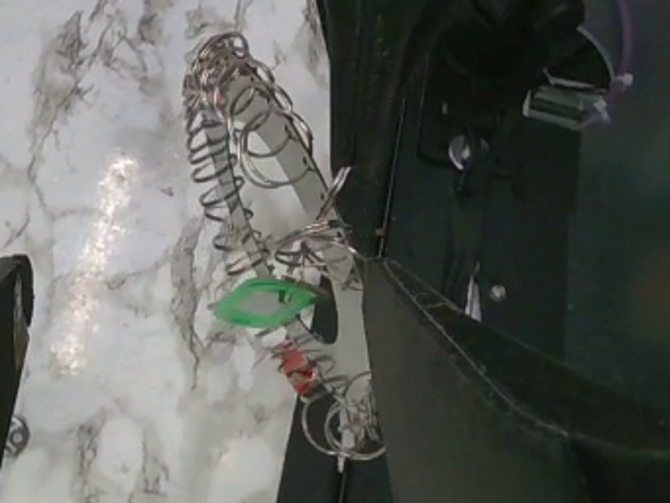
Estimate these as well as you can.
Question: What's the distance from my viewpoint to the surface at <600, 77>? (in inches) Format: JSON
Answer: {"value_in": 23.4}

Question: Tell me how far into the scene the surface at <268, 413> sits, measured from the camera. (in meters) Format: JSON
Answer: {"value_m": 0.462}

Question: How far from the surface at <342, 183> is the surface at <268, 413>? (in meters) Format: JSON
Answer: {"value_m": 0.290}

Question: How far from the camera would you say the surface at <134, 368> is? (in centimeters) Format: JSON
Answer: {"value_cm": 45.1}

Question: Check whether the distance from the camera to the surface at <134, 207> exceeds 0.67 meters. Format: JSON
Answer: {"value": false}

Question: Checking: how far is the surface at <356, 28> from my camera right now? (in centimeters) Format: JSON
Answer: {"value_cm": 17.5}

